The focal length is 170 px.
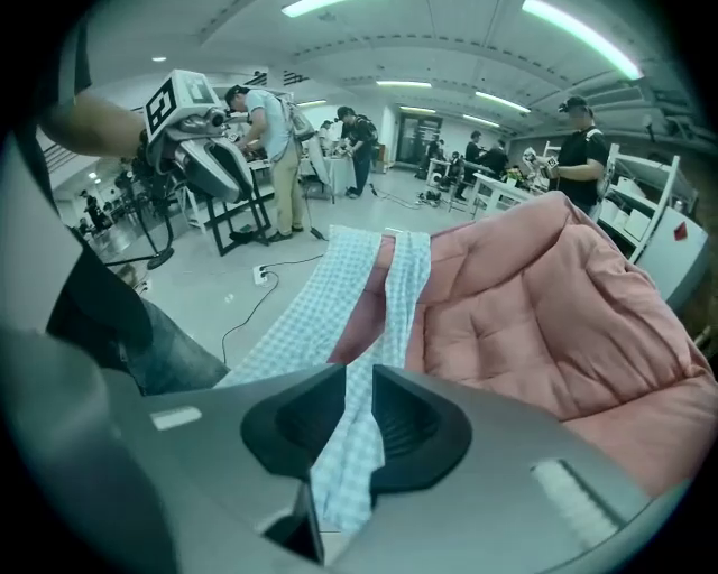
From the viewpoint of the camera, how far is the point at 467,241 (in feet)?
1.378

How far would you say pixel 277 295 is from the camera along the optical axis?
1073mm

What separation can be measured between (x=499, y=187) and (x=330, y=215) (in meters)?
1.830

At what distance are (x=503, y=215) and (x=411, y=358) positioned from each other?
46.7 cm

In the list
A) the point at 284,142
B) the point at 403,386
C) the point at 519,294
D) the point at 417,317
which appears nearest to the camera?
the point at 403,386

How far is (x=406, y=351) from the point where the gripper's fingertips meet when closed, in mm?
395

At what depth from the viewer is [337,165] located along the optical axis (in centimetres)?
221.3

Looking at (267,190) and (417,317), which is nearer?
(417,317)

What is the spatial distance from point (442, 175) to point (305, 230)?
13.514 ft

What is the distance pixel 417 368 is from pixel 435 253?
0.318m

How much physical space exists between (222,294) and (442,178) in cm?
497.8

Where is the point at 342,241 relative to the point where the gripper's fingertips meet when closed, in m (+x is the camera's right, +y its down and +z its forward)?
(-0.054, -0.173, 0.390)

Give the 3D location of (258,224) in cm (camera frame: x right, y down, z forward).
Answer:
(-97.2, -52.9, 139.0)

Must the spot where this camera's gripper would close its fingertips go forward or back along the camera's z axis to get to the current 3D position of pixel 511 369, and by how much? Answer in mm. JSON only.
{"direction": "forward", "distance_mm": 132}

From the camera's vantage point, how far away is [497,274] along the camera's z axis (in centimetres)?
38.1

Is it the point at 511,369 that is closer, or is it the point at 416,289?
the point at 511,369

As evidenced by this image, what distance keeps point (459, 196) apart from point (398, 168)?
2.543 meters

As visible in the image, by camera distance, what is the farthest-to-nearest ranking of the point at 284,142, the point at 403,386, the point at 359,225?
1. the point at 359,225
2. the point at 284,142
3. the point at 403,386

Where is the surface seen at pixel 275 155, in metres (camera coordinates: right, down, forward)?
(-0.675, -0.975, 1.041)

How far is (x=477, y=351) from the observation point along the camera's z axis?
33.7cm

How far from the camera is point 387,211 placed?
231.9 cm

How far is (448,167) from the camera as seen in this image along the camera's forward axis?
3.691m

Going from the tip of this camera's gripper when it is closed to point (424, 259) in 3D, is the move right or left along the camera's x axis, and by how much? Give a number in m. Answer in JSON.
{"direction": "right", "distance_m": 0.176}

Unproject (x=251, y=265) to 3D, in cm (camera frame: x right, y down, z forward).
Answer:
(-94.7, -14.0, 129.0)

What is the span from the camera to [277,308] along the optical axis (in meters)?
0.994

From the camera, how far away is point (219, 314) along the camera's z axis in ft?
2.999

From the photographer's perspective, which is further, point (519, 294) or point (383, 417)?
point (519, 294)
